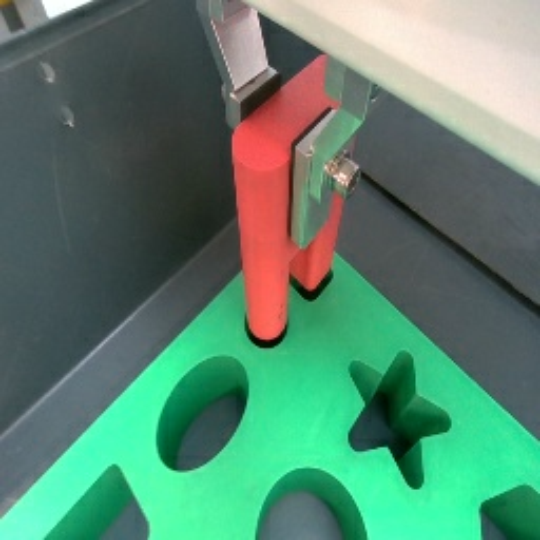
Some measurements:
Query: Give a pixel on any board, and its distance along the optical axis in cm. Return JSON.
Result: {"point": [254, 454], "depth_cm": 16.8}
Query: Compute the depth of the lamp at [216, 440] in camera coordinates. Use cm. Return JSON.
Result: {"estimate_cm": null}
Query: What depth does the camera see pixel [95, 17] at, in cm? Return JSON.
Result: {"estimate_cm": 18.6}
